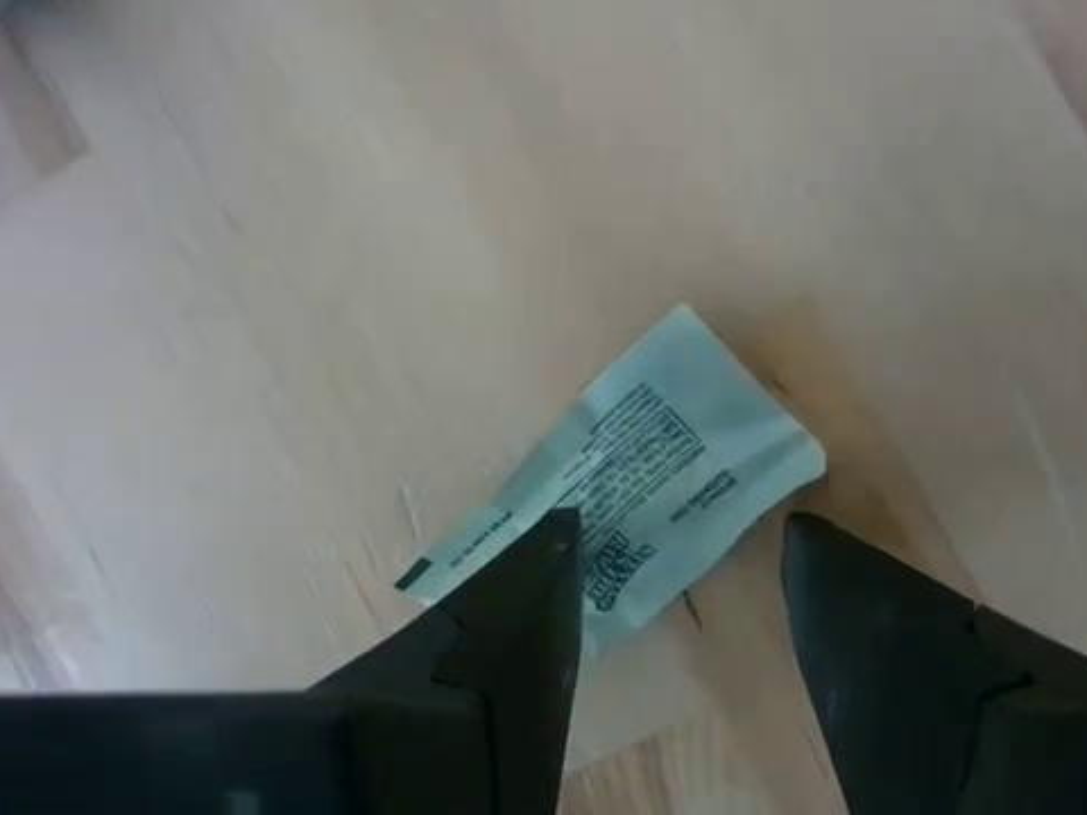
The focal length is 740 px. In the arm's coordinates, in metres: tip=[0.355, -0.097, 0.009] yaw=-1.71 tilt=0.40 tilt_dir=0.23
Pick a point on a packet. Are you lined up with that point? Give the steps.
Packet: at (623, 481)
Where the gripper would land: (685, 542)
Error right in the picture ≈ -0.009 m
Error up in the picture ≈ 0.010 m
Picture right, in the arm's axes = (cos(yaw), sin(yaw)) = (cos(-1.71), sin(-1.71)) = (-0.139, -0.990)
Picture up, in the arm's axes = (-sin(yaw), cos(yaw)) = (0.990, -0.139)
Move = error right · picture right + error up · picture up = -0.009 · (-0.139, -0.990) + 0.010 · (0.990, -0.139) = (0.011, 0.008) m
Target = tip + move = (0.355, -0.097) + (0.011, 0.008) = (0.366, -0.089) m
Distance to move = √(0.011² + 0.008²) = 0.014 m
Lined up (within 0.02 m)? 0.014 < 0.02, so yes
